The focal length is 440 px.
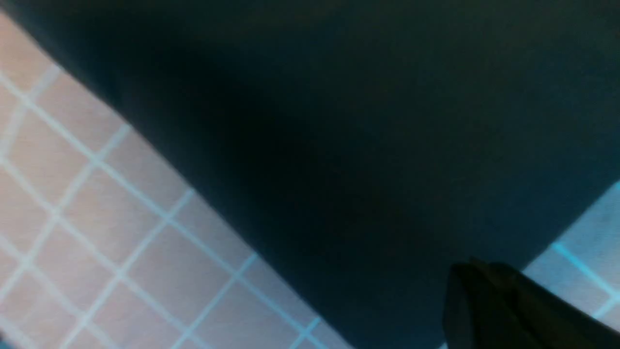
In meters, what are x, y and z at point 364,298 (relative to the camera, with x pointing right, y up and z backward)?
(0.024, -0.061, -0.231)

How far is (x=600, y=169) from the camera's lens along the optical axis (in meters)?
0.202

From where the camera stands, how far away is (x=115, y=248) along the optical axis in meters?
0.249

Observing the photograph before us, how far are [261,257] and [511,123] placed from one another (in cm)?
14.2

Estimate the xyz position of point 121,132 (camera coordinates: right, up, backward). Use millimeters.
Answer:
(-107, 27, -239)

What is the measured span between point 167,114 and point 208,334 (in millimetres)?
124

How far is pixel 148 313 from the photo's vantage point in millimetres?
252

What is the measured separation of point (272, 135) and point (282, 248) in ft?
0.196

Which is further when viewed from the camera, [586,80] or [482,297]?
[586,80]

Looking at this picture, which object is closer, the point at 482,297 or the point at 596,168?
the point at 482,297

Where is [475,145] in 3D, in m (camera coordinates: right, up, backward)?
(0.074, 0.018, -0.209)

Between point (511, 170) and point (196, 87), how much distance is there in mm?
161

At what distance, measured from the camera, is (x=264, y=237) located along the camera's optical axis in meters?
0.234

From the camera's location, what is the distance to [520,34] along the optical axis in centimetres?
19.7

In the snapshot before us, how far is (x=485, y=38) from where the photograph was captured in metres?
0.200

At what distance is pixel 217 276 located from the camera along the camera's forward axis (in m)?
0.241

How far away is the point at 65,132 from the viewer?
9.63 inches

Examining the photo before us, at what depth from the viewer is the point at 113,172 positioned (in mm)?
243

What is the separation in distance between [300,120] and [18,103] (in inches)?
6.38

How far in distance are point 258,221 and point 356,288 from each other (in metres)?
0.063
